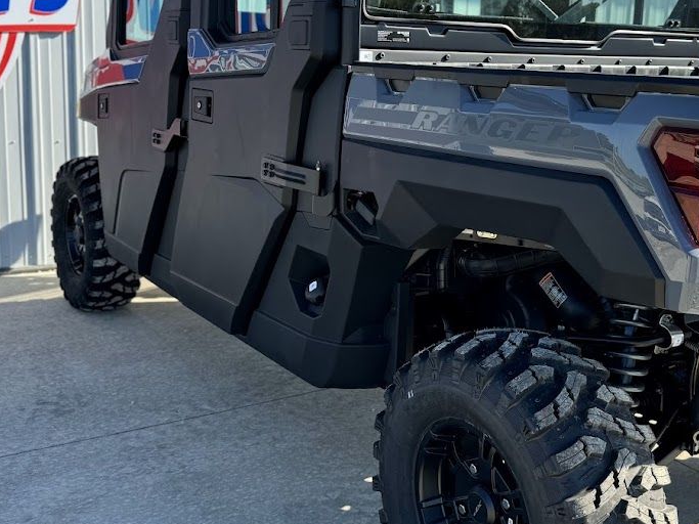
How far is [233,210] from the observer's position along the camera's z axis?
3.49 m

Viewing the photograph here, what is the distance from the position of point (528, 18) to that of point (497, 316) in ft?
3.45

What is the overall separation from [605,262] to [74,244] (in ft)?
14.2

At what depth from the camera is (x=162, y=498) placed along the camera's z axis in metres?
3.32

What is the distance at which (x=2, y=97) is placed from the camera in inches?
257

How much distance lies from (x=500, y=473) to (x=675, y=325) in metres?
0.60

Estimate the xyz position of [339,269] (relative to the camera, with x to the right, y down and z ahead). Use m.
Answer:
(-0.03, 0.02, 2.98)

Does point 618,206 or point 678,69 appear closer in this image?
point 618,206

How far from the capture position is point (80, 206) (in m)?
5.31

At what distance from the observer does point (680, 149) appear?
1829mm

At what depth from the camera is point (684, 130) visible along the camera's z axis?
181cm

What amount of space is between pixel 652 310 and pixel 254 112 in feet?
5.20

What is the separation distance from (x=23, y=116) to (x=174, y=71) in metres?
3.22

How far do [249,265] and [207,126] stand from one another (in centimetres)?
63

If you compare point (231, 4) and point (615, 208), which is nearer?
point (615, 208)

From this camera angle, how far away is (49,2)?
6528 mm

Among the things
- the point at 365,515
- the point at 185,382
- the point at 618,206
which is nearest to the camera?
the point at 618,206

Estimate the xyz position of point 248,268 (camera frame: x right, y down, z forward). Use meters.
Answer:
(-0.37, 0.02, 3.39)

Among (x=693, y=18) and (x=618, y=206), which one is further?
(x=693, y=18)

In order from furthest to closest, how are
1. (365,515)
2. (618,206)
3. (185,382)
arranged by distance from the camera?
(185,382), (365,515), (618,206)

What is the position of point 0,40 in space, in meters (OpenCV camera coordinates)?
(-2.42, -1.55, 6.48)

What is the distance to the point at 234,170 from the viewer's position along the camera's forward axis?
11.3 ft

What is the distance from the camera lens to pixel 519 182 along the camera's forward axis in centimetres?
219
